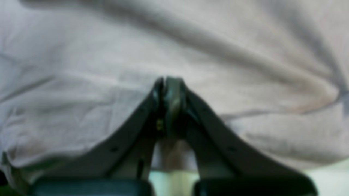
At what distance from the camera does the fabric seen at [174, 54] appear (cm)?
12.5 cm
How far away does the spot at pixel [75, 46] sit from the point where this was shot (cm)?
12.4 cm
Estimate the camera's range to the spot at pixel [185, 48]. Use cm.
12.3 cm
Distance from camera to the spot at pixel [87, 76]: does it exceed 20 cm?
Nope
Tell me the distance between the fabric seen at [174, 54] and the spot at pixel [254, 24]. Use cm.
6.9 cm
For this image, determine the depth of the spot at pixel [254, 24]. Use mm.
119 mm
